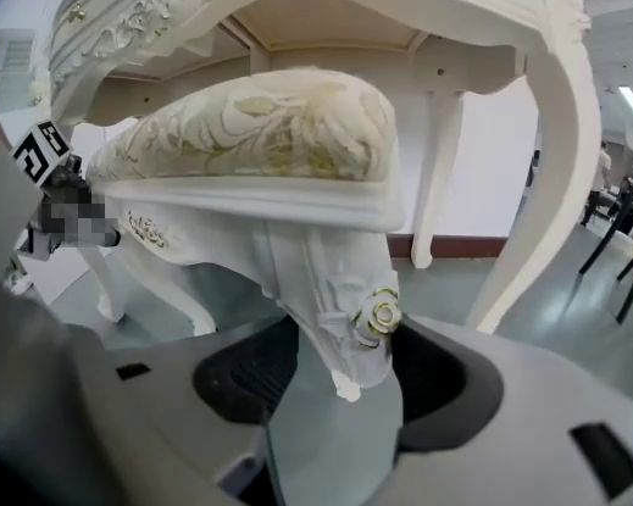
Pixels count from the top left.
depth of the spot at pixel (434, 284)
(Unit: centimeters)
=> 53.6 centimeters
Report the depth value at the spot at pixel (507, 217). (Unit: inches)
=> 19.5 inches
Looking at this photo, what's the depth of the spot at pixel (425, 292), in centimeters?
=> 52.0 centimeters
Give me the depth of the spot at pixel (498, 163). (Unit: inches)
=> 15.4 inches
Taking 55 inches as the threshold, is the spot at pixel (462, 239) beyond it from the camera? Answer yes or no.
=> no
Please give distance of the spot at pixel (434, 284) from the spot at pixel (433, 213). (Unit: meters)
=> 0.239 meters
